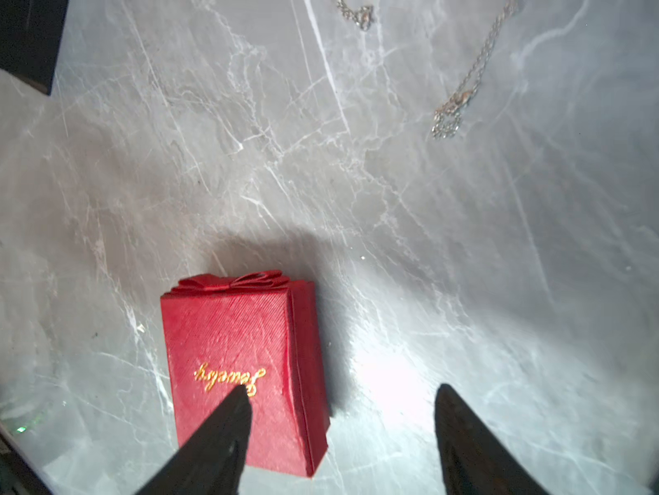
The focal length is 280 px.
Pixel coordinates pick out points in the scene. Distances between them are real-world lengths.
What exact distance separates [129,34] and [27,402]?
0.329 metres

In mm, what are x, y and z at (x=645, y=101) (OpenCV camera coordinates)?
(129, -55, 105)

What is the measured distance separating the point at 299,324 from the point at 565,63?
6.35 inches

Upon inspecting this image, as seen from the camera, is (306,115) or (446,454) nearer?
(446,454)

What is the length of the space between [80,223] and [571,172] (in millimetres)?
333

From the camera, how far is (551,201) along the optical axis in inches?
4.70

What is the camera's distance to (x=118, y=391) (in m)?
0.236

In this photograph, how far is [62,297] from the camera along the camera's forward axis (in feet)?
0.828

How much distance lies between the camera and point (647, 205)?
0.108m

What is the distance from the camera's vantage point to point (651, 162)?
0.348 ft

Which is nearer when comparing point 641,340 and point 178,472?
point 178,472

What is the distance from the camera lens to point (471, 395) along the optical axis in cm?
13.8

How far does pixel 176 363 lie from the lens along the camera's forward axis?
0.160 meters

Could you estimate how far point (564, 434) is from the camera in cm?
12.5

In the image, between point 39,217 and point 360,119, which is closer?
point 360,119

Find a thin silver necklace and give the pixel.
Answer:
(468, 82)

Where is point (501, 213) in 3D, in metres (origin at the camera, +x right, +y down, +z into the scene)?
(0.082, -0.015, 0.127)

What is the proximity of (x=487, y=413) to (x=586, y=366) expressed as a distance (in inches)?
1.92

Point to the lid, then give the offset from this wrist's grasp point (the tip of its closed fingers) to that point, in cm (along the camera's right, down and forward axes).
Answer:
(246,364), offset (-4.6, 0.6, 4.6)
